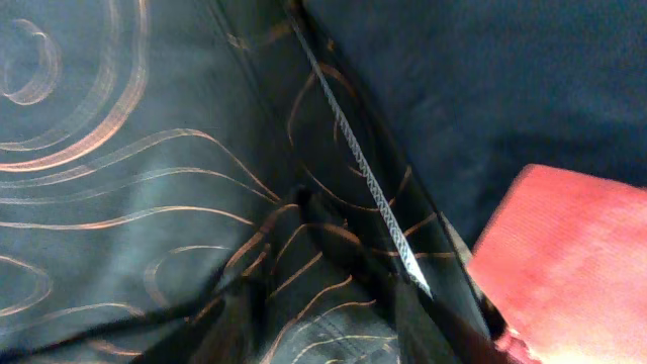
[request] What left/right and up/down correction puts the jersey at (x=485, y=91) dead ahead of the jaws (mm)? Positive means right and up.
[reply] +42, +57
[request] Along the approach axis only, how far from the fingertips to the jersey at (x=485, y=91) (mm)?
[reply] 14
